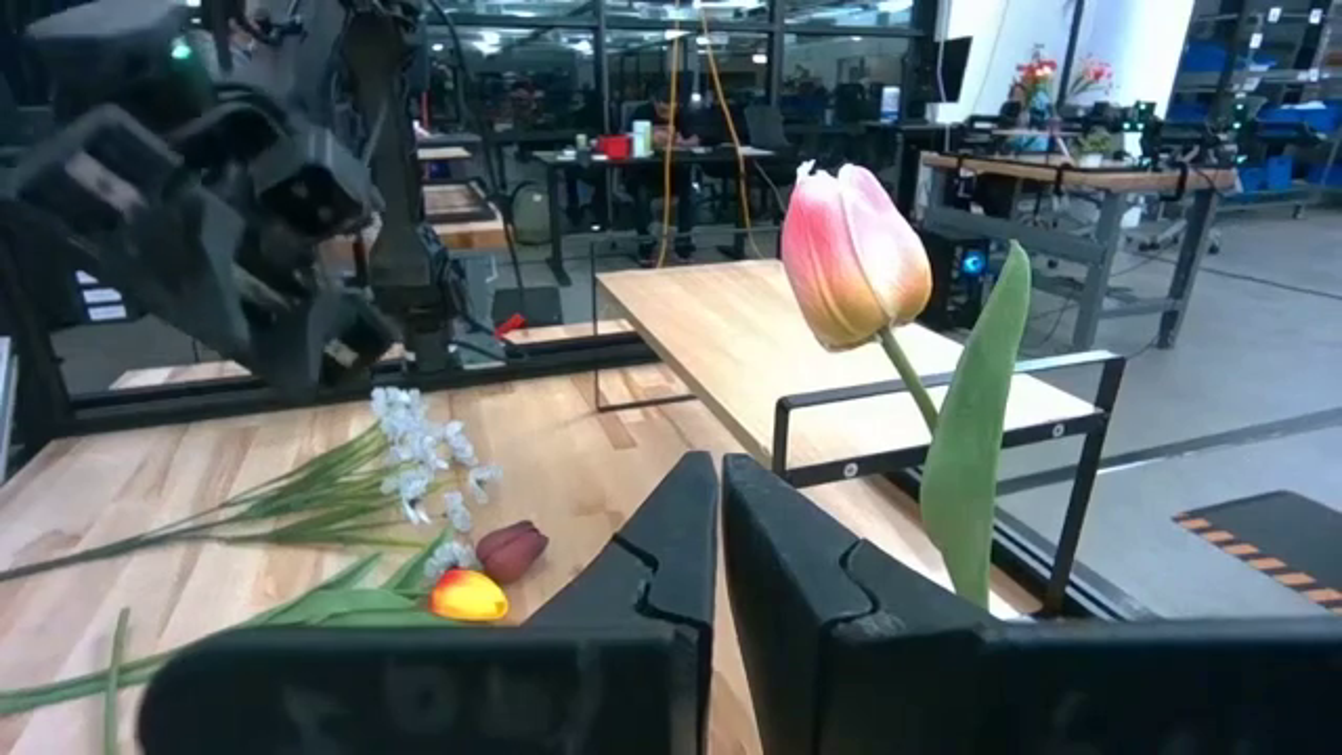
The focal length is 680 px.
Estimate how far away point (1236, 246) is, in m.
4.826
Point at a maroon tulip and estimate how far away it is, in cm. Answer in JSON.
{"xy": [510, 550], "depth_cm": 45.7}
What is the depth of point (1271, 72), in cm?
477.6
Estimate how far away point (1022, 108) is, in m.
3.355
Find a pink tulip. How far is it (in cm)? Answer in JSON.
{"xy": [852, 248], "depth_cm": 17.9}
